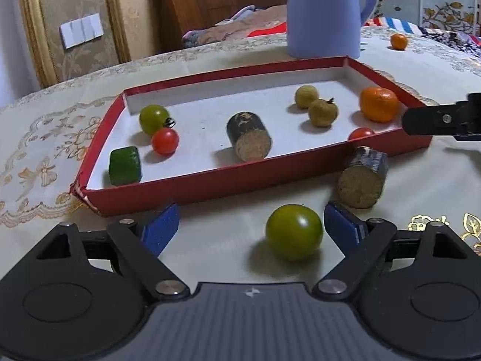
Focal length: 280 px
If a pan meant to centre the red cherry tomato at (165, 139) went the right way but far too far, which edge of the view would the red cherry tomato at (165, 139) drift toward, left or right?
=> right
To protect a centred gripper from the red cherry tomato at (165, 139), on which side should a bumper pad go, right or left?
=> left
